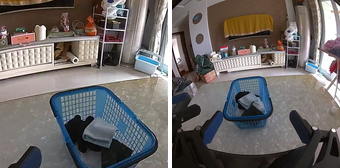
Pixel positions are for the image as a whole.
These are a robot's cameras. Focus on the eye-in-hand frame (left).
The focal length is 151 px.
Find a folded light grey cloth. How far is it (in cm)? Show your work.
Location: (99, 132)
Edges: (87, 126), (113, 138)
Apparent size = √((113 − 87)² + (138 − 126)²) = 29 px
Real size ≈ 6.5 cm
Distance = focal length × real size ÷ apparent size = 151 × 6.5 ÷ 29 = 33.8 cm
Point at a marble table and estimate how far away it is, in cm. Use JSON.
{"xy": [3, 125], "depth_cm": 43.6}
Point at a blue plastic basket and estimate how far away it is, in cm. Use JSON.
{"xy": [127, 118], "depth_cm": 38.1}
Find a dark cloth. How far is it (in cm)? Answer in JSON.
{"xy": [116, 153], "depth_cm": 31.7}
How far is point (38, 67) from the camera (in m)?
1.580
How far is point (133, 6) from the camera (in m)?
1.660
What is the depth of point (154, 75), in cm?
198.1
